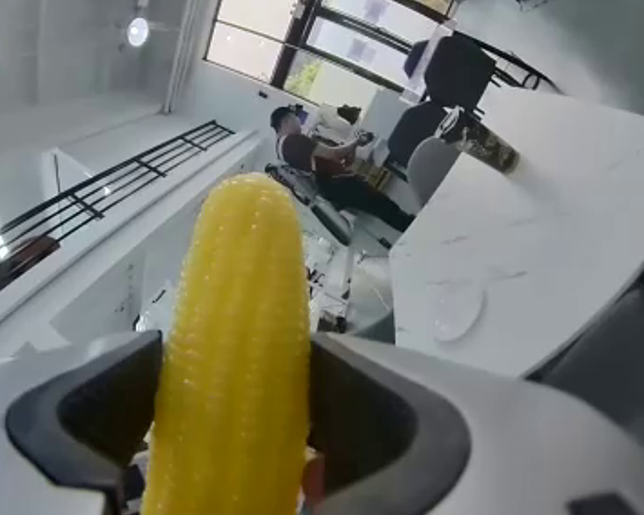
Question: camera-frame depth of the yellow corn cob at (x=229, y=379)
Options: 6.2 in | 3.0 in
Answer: 3.0 in

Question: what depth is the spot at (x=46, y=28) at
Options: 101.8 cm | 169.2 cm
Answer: 169.2 cm

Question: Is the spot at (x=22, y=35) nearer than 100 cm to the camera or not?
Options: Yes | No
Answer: No

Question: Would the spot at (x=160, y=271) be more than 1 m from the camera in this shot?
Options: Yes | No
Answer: Yes

